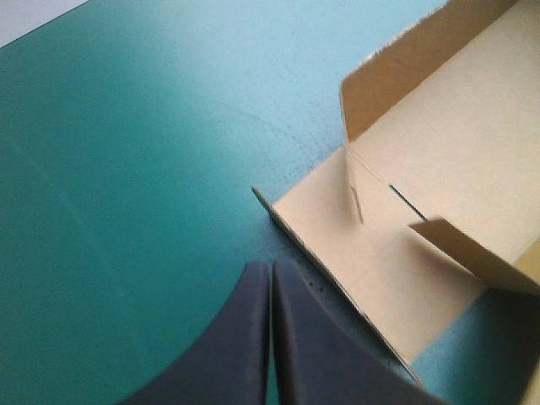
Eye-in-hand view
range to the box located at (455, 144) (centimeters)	40.4
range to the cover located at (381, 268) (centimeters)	37.8
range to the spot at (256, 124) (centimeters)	44.3
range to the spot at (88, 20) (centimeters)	51.5
